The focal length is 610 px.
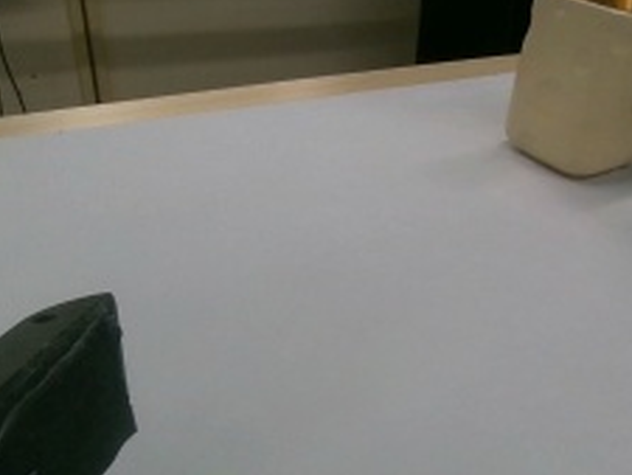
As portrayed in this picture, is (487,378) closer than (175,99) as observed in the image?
Yes

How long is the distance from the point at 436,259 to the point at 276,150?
15.1 centimetres

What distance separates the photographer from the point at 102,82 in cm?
151.1

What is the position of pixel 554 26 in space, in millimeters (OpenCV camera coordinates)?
(150, -132, 381)

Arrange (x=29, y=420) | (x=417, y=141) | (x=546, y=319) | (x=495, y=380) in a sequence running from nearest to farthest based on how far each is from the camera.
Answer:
(x=29, y=420) < (x=495, y=380) < (x=546, y=319) < (x=417, y=141)

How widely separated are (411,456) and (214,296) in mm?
118

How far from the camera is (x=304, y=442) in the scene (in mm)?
212

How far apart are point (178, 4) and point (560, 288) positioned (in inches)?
55.66

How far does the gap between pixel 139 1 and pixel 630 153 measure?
131.3 cm

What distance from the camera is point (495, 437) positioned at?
0.713 ft

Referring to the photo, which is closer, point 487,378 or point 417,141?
point 487,378

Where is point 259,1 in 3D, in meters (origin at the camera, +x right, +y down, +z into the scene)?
(-0.140, -0.598, 1.599)

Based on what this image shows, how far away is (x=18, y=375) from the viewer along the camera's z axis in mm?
70

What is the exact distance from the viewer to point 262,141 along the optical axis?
1.399ft

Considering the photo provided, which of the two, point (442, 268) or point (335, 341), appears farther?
point (442, 268)

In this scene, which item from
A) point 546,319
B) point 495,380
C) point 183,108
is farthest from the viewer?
point 183,108

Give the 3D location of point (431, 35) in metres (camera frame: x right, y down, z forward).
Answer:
(0.267, -0.465, 1.422)

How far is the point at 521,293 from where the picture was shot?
294 millimetres

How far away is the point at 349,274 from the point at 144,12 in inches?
53.75

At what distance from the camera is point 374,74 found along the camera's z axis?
0.630 m

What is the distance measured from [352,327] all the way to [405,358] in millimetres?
29

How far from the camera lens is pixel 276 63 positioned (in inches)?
67.24

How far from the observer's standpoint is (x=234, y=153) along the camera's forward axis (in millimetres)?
409
